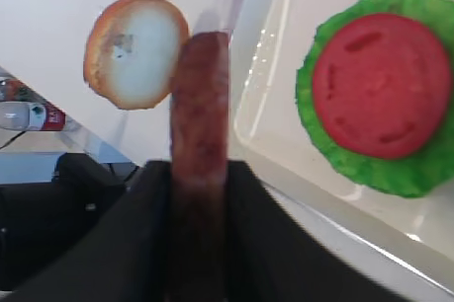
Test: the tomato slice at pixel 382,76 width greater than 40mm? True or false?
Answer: true
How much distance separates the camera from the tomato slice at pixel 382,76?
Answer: around 28.2cm
